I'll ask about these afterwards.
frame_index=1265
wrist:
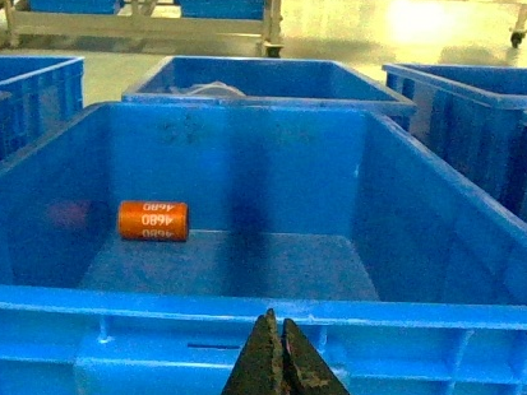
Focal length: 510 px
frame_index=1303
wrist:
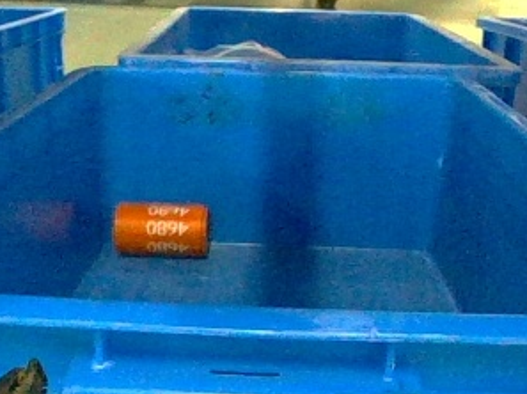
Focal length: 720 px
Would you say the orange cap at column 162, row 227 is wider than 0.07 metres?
Nope.
